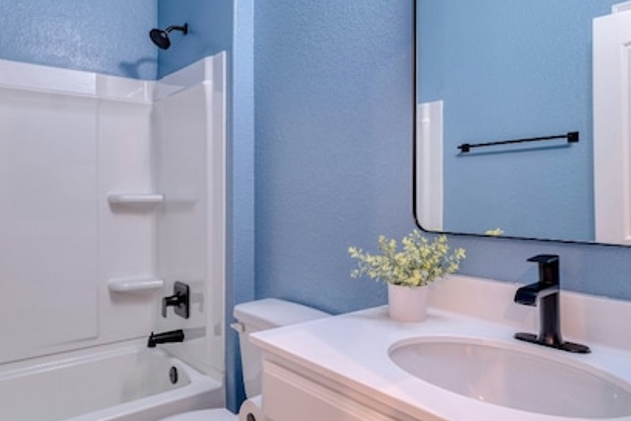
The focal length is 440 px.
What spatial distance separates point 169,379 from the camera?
1885 mm

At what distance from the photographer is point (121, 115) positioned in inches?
77.3

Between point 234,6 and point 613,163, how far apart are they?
4.33 ft

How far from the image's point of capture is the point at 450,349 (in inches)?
36.9

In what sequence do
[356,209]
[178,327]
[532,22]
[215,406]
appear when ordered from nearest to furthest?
[532,22] → [356,209] → [215,406] → [178,327]

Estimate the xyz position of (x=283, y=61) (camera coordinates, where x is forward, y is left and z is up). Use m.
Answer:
(1.56, 0.12, 0.53)

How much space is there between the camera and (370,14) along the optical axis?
1.29 meters

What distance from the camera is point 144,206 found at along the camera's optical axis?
2.04m

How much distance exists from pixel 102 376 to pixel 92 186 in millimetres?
844

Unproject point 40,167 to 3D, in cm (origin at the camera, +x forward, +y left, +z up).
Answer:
(174, 116, 18)

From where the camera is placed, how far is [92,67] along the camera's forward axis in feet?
6.25

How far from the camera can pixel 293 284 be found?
5.05ft

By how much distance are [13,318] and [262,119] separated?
4.23 feet

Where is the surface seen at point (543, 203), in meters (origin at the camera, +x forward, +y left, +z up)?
(0.99, -0.47, 0.02)

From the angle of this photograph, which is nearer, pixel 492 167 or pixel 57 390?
pixel 492 167

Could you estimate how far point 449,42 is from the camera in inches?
44.7

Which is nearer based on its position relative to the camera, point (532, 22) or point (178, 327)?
point (532, 22)

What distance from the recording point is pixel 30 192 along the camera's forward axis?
1716mm

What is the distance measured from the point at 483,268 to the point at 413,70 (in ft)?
1.73

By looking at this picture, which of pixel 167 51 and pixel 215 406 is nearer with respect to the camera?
pixel 215 406

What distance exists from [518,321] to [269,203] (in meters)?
0.92

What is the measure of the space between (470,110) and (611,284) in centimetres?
47

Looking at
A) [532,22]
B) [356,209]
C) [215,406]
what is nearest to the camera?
[532,22]
